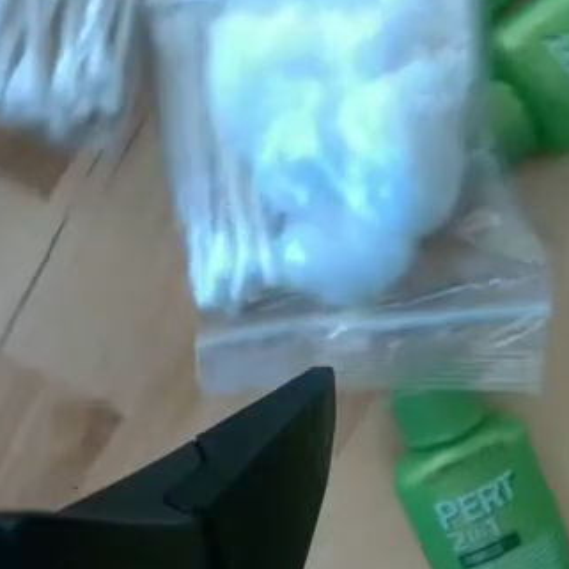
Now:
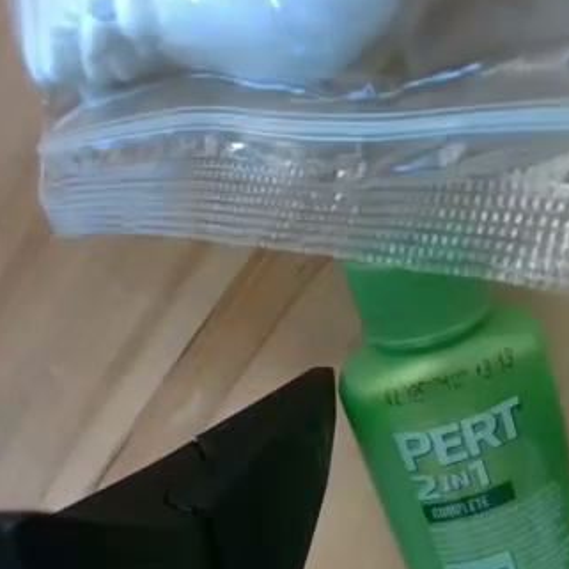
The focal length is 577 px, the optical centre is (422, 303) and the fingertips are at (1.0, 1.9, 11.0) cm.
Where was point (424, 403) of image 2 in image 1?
[449, 480]
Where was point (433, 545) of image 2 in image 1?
out of view
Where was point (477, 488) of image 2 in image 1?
[493, 538]
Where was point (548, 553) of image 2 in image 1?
out of view
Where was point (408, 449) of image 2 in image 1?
[443, 513]
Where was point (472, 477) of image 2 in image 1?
[489, 530]
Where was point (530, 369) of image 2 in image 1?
[518, 449]
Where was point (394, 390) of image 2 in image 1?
[428, 474]
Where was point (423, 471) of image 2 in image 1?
[455, 529]
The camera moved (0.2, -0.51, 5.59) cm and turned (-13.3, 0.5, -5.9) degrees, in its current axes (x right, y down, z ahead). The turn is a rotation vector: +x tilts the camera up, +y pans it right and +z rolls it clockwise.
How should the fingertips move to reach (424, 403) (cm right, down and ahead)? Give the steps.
Match in image 1: (449, 480)
Lens distortion: small
Corrected for the turn = (449, 480) rotated by (13.3, -0.5, 5.9) degrees = (432, 343)
Parallax in y = 343 - 403 = -60 px
Pixels from centre = 343 - 303 = 40 px
Depth = (focal length * move down - pixels from centre * move ahead) / parallax = (577 * (-0.51) - 40 * 5.59) / (-60) = (-294.27 - 223.6) / (-60) = -517.87 / (-60) = 8.6 cm
Right of the camera = (x - centre x) * depth / focal length = (424 - 422) * 8.6 / 577 = 0.0 cm
Down from the camera = (y - centre y) * depth / focal length = (403 - 303) * 8.6 / 577 = 1.5 cm
From the fingertips = (right, down, depth) - fingertips = (0.0, 1.5, 8.6) - (1.0, 1.9, 11.0) = (-1.0, -0.4, -2.4) cm
Would closing now pinch that exact spot? maybe
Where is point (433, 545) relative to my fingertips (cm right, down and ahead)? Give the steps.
Match in image 1: out of view, so can't triangulate
Depth by eye ≈ 9.9 cm
Right of the camera = (x - centre x) * depth / focal length = (433 - 422) * 9.9 / 577 = 0.2 cm
Down from the camera = (y - centre y) * depth / focal length = (545 - 303) * 9.9 / 577 = 4.2 cm
From the fingertips = (right, down, depth) - fingertips = (0.2, 4.2, 9.9) - (1.0, 1.9, 11.0) = (-0.8, 2.3, -1.1) cm
Would closing now pinch that exact spot? maybe
